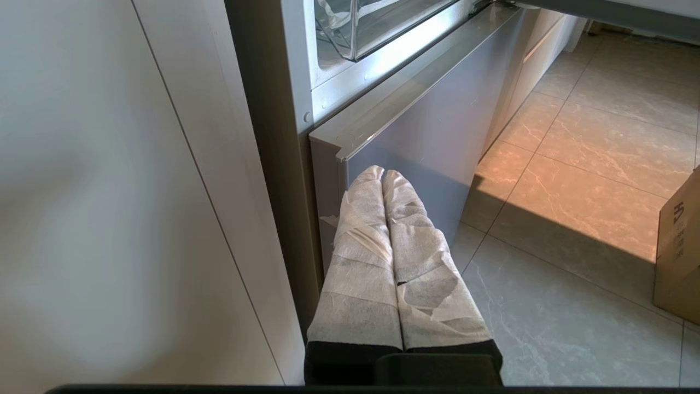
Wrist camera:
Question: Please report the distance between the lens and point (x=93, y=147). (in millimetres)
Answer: 213 millimetres.

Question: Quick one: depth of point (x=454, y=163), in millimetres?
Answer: 740 millimetres.

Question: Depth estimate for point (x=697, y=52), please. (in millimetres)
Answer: 2372 millimetres.

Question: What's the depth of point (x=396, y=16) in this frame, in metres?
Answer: 0.458 metres.

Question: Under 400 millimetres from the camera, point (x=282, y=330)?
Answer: No.

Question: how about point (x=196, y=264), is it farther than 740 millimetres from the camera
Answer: No.

